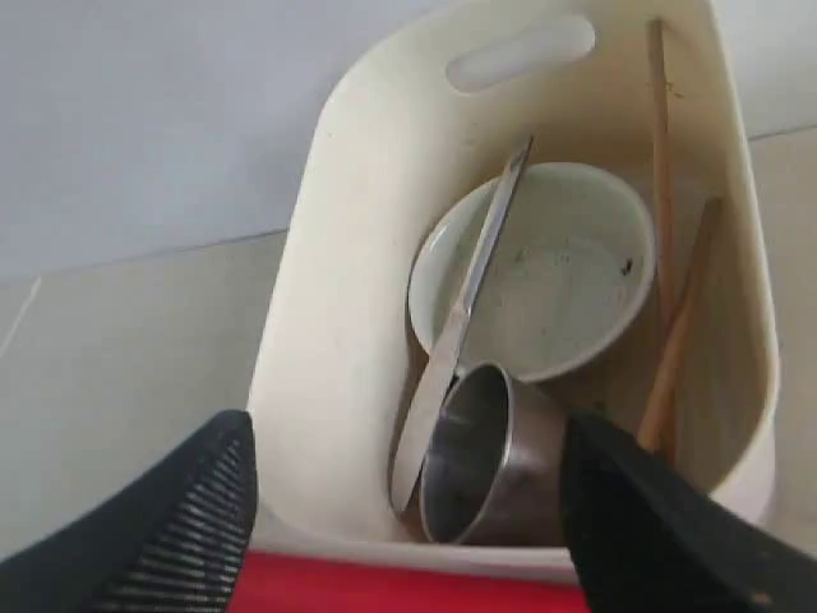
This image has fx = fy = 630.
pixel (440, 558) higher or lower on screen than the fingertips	lower
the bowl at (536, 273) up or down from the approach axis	down
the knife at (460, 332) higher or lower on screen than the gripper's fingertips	higher
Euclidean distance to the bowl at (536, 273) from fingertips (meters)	0.252
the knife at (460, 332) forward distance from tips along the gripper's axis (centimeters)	20.1
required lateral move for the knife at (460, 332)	right
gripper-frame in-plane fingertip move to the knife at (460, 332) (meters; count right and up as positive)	[0.029, -0.067]
